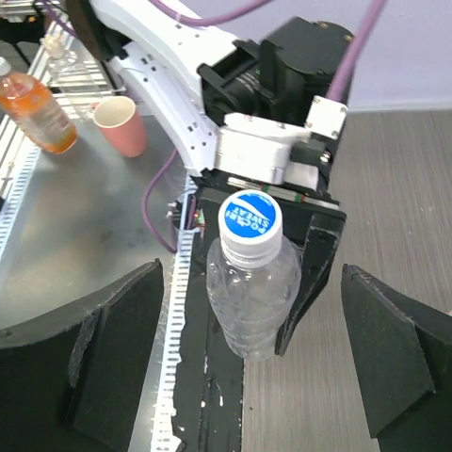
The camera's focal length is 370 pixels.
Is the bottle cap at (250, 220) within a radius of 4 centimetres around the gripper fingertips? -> Yes
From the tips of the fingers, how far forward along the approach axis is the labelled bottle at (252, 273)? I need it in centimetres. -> Close to 1.8 centimetres.
